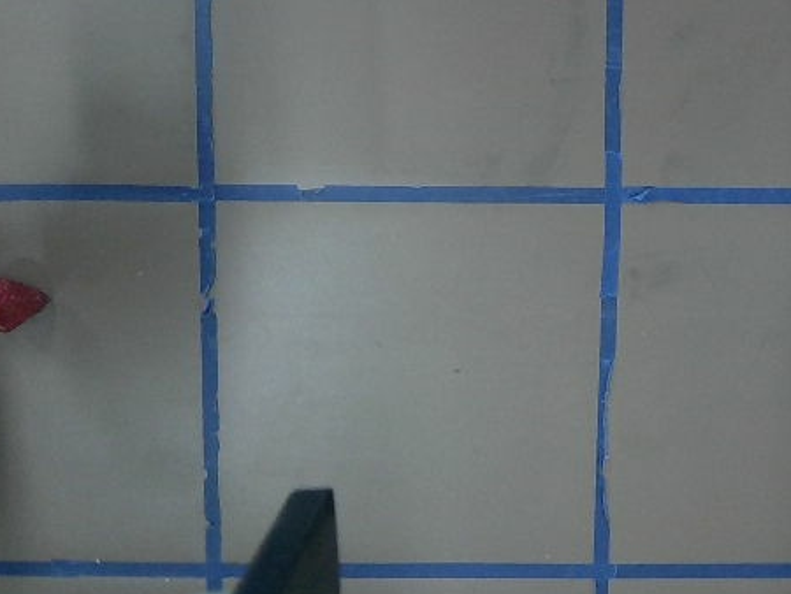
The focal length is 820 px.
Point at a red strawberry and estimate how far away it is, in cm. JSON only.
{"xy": [6, 303], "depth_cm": 46.5}
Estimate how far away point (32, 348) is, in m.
0.49
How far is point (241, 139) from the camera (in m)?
0.48
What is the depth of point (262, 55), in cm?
48.1
